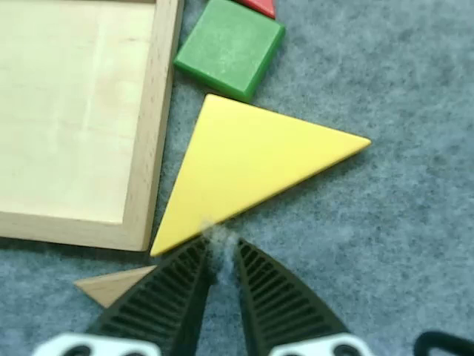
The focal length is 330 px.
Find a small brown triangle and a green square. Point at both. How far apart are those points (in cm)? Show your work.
Small brown triangle: pixel (115, 285), depth ≈ 12.7 cm
Green square: pixel (230, 48), depth ≈ 13.8 cm
Difference across the image ≈ 10.3 cm
Depth difference = 13.8 - 12.7 = 1.1 cm
Distance = √(difference across the image² + depth difference²) = √(10.3² + 1.1²) = 10.4 cm
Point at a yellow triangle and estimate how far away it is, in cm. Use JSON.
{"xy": [244, 167], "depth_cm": 13.0}
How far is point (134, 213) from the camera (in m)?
0.130
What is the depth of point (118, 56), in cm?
14.6
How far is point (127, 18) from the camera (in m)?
0.148
